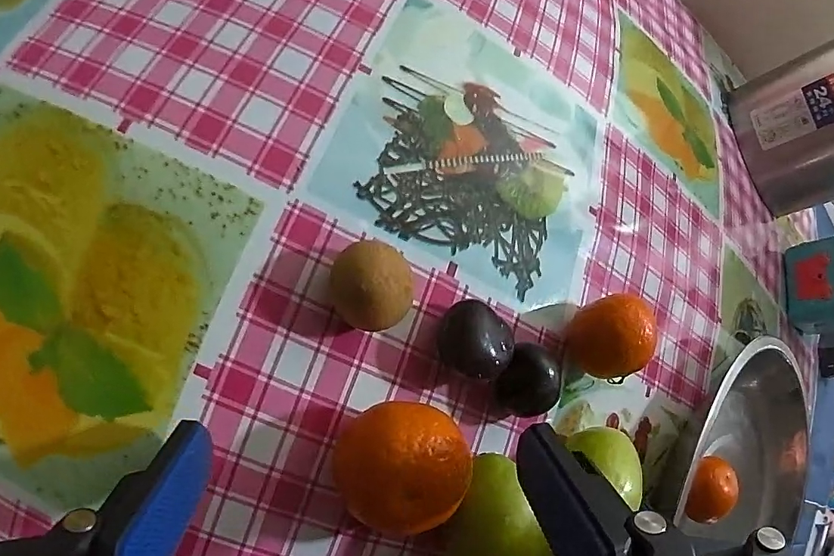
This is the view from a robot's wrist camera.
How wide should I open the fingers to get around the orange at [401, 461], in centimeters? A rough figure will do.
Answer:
4 centimeters.
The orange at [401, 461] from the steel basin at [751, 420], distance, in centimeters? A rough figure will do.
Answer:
29 centimeters.
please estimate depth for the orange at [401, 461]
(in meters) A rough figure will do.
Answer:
0.11 meters.
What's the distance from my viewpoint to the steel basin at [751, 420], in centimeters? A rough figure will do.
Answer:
23 centimeters.
